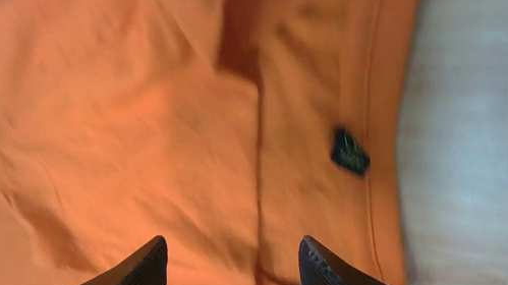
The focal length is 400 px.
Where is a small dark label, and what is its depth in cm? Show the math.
Location: (350, 151)
Opposite edges: (333, 137), (364, 175)
Span in the image = √((364 - 333)² + (175 - 137)²) = 49 px
Actual span ≈ 2.0 cm
Distance = focal length × actual span / span in the image = 400 × 2.0 / 49 = 16.3 cm
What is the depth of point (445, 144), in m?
0.155
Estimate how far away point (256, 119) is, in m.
0.177
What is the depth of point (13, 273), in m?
0.292
